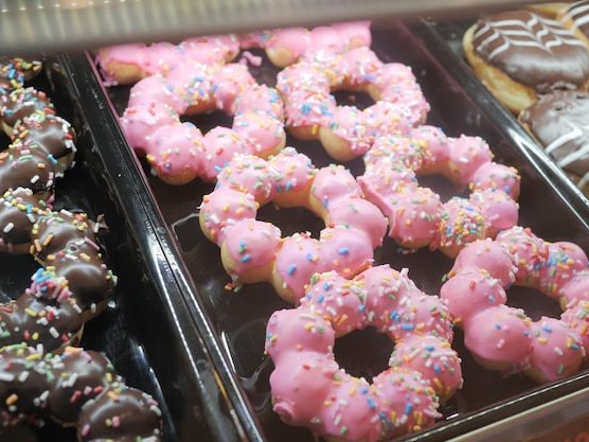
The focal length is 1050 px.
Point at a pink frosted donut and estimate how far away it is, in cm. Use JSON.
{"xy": [299, 247], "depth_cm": 49.6}
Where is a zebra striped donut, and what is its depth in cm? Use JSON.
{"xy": [525, 57], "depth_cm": 62.7}
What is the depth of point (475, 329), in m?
0.49
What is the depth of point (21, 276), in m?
0.49
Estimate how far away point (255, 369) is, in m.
0.48
